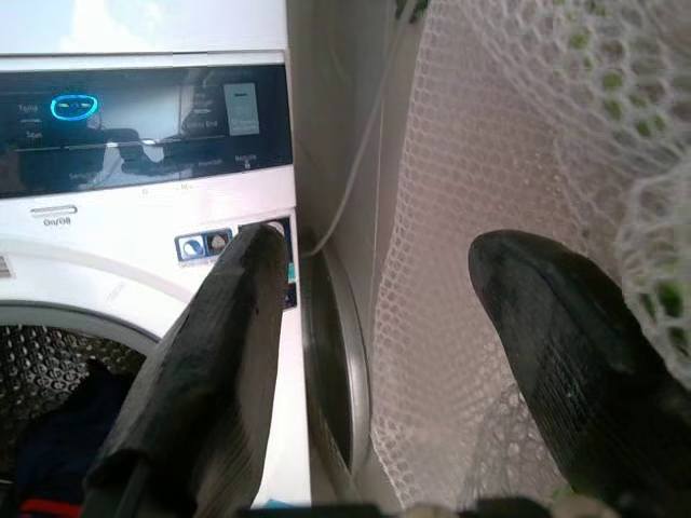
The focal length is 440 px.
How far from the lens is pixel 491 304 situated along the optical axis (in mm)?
90

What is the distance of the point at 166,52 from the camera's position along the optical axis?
1.056 feet

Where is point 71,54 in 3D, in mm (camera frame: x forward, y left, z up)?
(301, 187, 137)

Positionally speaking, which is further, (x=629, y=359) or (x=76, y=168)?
(x=76, y=168)

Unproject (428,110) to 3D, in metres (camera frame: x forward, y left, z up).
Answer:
(0.239, -0.047, 0.078)

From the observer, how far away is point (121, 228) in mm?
352

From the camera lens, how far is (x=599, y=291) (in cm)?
6.4

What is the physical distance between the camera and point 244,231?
91 millimetres

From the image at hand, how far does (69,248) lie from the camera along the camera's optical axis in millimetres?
350

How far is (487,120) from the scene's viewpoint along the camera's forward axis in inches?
7.62

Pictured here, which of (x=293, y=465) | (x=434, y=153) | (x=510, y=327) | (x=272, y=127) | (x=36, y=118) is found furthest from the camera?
(x=293, y=465)

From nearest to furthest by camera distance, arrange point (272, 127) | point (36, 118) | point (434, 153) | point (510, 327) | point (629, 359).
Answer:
point (629, 359) < point (510, 327) < point (434, 153) < point (36, 118) < point (272, 127)

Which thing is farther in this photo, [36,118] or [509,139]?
[36,118]

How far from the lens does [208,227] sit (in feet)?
1.238

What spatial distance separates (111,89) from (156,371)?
0.323 metres

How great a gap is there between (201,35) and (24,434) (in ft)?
2.008

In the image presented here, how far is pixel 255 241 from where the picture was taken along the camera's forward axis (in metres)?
0.086

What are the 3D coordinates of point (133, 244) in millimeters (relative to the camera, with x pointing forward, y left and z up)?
(362, 173, 7)

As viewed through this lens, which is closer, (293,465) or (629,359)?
(629,359)

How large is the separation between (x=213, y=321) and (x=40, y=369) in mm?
722

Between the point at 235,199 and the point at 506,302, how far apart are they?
12.74 inches

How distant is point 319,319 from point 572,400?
62.6 cm

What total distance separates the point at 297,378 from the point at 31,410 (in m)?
0.448
